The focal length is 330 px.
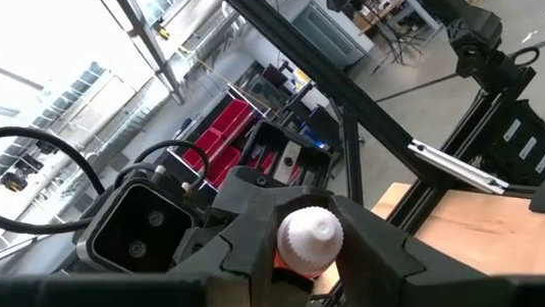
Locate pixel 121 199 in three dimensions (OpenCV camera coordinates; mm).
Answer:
(-81, 25, 178)

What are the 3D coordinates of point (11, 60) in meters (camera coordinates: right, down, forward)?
(-2.622, -0.932, 3.299)

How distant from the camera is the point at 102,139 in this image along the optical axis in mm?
4429

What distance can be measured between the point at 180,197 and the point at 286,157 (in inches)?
2.82

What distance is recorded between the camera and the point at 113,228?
17.2 cm

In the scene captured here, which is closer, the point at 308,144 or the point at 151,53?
the point at 308,144

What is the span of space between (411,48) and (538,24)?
7.307 feet

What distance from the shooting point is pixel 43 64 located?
3.615 meters

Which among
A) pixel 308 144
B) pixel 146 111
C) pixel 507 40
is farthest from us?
pixel 146 111

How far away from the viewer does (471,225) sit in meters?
0.475

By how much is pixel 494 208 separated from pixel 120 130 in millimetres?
4691

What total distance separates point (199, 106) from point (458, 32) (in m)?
4.371

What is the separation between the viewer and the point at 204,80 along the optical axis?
15.548ft

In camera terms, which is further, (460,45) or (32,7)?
(32,7)

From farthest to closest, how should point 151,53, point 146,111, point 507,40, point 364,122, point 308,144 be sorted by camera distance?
1. point 146,111
2. point 151,53
3. point 507,40
4. point 364,122
5. point 308,144

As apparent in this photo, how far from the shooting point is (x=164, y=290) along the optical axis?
0.035 meters

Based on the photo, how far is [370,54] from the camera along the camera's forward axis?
523.1cm

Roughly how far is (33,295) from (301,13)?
220.29 inches

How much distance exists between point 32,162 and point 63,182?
0.620 metres

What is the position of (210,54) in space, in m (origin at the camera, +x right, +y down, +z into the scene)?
(-0.897, -1.424, 4.759)

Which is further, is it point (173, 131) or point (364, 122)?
point (173, 131)

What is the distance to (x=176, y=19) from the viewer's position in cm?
390.7

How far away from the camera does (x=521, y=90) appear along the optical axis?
614mm
